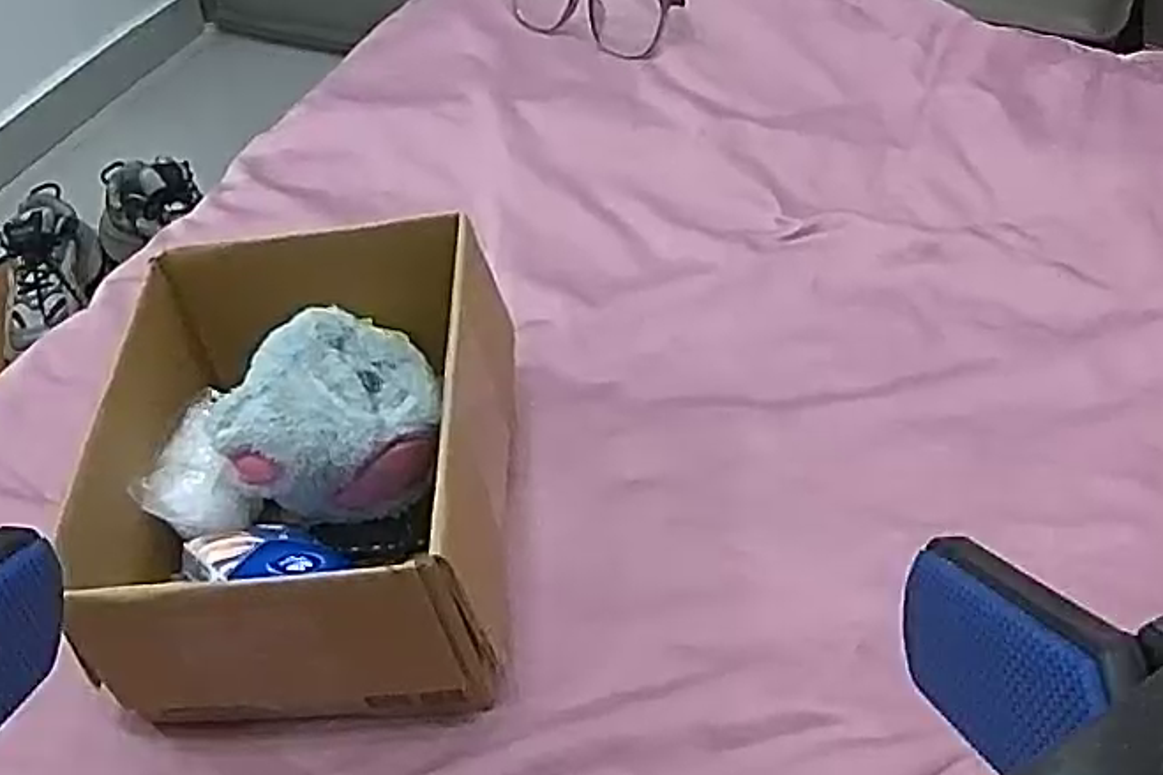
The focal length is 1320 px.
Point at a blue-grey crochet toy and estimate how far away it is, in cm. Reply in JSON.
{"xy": [327, 428], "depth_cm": 50.9}
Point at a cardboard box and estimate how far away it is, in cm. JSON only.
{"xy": [375, 643], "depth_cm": 45.5}
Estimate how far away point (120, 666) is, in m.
0.474
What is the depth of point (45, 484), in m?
0.621
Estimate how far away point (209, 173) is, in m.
1.724
